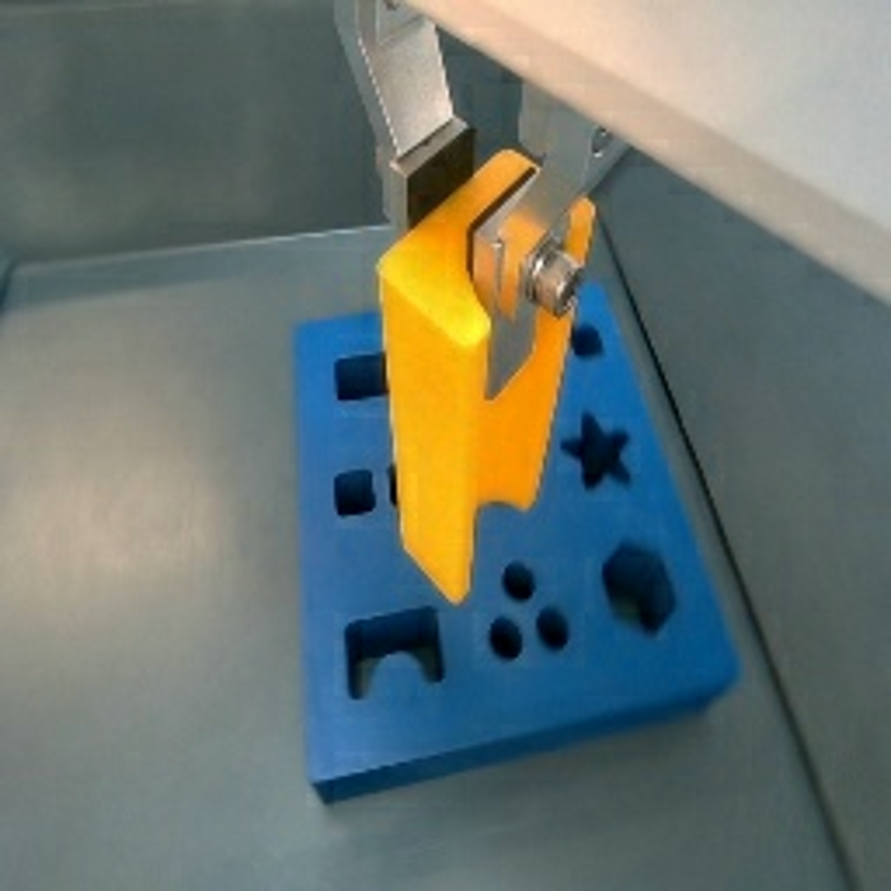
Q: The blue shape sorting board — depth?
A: The depth is 11.7 inches.
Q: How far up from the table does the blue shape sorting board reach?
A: It stands 2.0 inches high.
